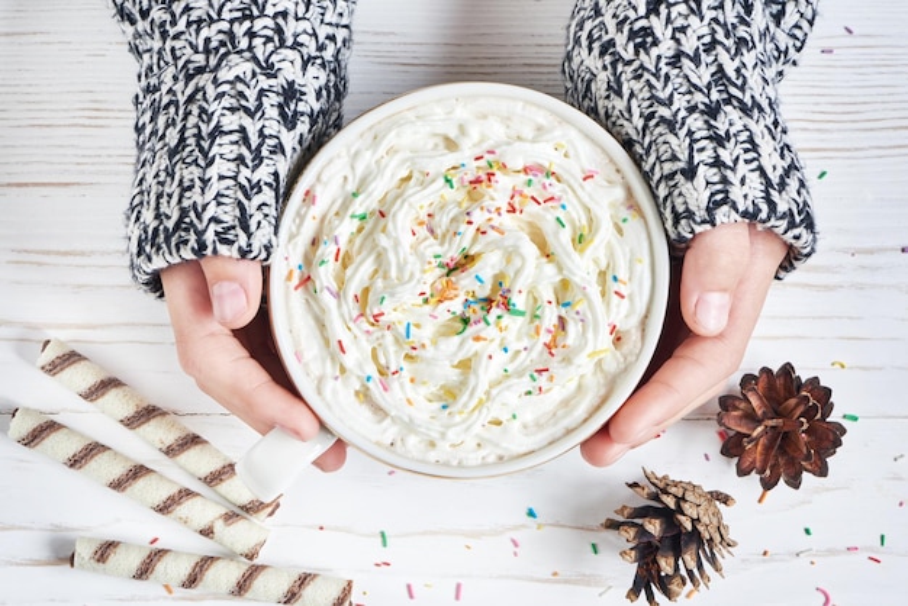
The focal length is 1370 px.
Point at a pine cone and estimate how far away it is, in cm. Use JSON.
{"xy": [781, 426], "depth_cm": 52.3}
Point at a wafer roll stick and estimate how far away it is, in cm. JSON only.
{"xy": [137, 482], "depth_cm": 53.3}
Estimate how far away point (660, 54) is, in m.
0.462
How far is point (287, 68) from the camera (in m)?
0.462
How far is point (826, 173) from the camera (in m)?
0.544
